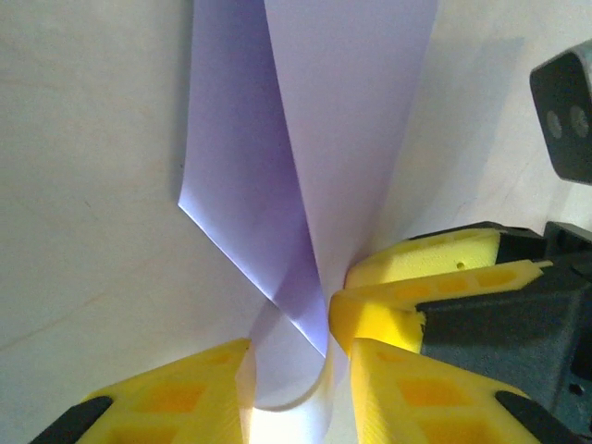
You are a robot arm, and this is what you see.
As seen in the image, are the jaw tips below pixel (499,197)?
Yes.

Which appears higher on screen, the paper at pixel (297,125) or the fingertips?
The paper at pixel (297,125) is higher in the photo.

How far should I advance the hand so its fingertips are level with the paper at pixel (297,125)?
0.033 m or so.

